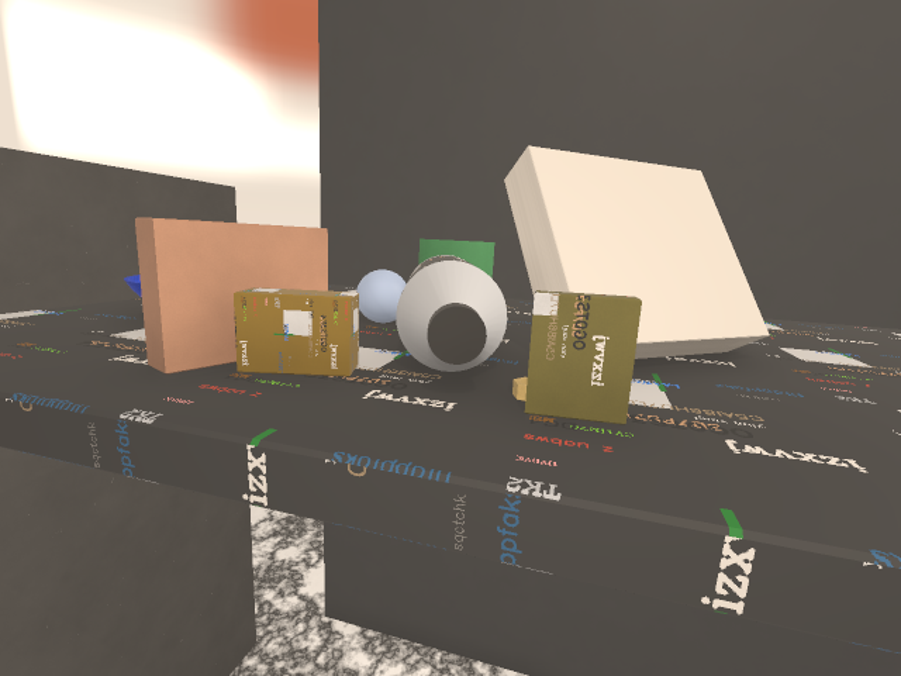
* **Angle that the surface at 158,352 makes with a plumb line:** 0 deg
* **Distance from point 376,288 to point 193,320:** 7.0 inches
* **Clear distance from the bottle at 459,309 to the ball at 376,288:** 0.9 inches
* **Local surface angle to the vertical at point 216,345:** 0 deg
